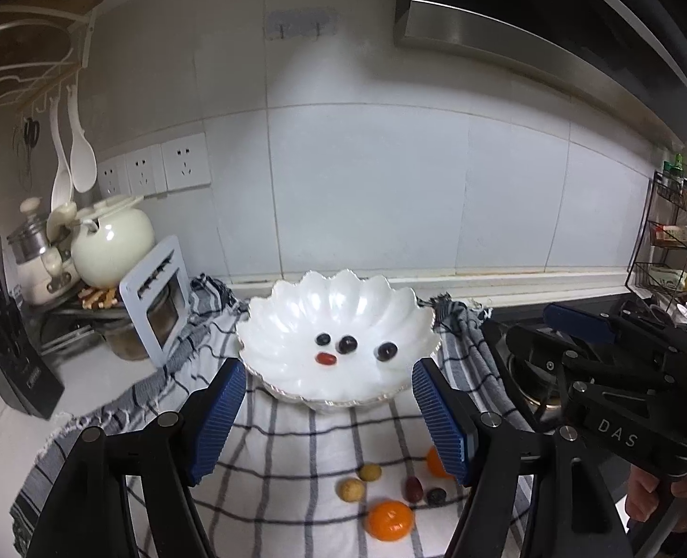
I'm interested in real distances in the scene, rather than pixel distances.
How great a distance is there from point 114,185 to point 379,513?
644mm

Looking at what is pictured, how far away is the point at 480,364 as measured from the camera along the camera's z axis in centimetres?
35.7

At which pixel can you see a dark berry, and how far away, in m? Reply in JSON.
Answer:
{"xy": [436, 496], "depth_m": 0.226}

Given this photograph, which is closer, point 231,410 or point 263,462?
point 231,410

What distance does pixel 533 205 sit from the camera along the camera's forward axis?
485mm

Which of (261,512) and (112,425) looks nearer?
(261,512)

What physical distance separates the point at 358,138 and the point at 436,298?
0.330 meters

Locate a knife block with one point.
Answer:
(6,353)

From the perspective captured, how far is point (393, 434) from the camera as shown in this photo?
0.310m

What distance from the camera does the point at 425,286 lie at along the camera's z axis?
0.547m

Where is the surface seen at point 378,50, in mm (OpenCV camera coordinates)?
(59, -352, 342)

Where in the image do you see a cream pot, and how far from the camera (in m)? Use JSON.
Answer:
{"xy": [113, 244], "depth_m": 0.322}

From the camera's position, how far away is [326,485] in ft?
0.827

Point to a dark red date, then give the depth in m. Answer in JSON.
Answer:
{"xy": [412, 488], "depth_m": 0.236}

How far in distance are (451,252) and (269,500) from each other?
19.71 inches

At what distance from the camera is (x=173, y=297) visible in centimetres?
46.3

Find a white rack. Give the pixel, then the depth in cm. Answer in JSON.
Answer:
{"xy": [155, 296], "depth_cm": 36.8}

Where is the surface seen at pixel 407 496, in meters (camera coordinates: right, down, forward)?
(0.070, 0.224, 0.232)

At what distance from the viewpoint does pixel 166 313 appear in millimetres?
433

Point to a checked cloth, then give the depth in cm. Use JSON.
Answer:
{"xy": [285, 461], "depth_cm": 27.6}

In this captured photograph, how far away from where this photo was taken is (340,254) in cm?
52.1

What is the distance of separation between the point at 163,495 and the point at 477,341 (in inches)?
16.50

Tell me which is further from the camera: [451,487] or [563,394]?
[451,487]
